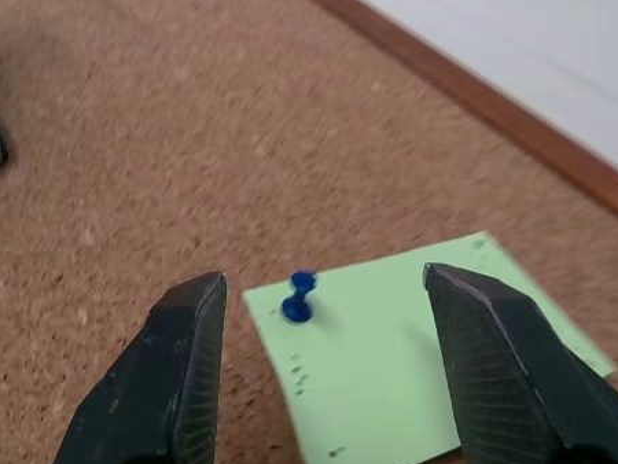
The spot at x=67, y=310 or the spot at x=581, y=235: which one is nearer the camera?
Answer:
the spot at x=67, y=310
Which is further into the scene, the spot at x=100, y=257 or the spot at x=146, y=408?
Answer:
the spot at x=100, y=257
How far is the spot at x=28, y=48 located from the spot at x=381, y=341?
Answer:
about 17.5cm
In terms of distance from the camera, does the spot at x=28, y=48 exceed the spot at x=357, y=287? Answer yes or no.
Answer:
yes
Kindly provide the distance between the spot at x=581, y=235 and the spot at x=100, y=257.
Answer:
about 13.7cm
